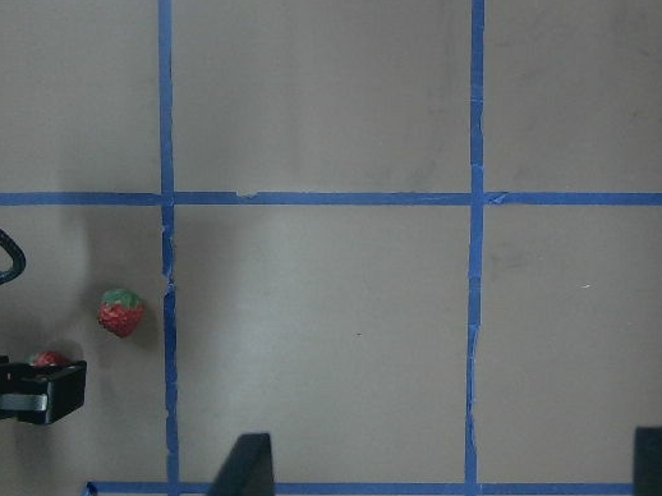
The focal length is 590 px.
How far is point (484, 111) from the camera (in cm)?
46.1
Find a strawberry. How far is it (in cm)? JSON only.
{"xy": [119, 311], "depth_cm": 44.2}
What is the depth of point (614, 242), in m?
0.468
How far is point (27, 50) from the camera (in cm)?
45.5
